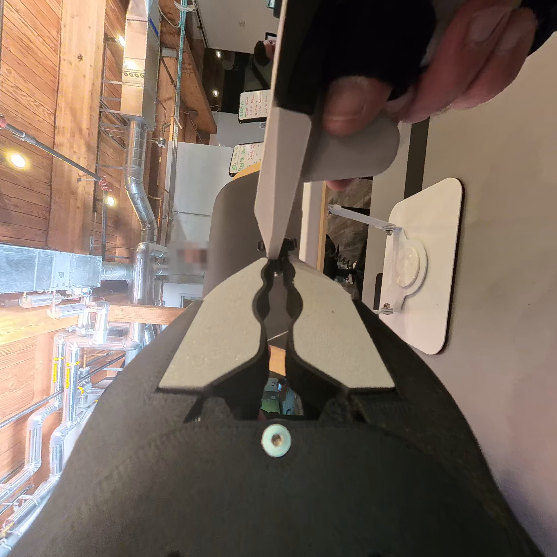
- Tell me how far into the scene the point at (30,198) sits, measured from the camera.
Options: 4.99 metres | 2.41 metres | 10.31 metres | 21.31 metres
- 2.41 metres
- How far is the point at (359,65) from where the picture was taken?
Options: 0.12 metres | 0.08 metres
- 0.08 metres
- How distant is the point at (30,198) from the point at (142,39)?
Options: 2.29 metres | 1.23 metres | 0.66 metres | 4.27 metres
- 2.29 metres
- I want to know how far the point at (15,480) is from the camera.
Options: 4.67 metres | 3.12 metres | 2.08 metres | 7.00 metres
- 2.08 metres
